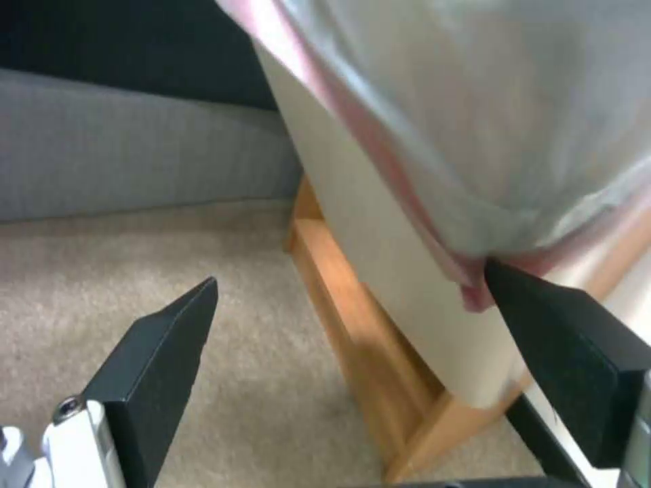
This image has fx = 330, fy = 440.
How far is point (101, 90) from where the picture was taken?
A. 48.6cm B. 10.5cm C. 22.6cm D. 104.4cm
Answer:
A. 48.6cm
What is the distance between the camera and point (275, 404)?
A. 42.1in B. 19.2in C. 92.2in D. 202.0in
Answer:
B. 19.2in
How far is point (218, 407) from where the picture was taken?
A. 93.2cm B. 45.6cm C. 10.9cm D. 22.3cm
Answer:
B. 45.6cm
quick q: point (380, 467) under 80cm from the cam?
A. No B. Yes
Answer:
B. Yes
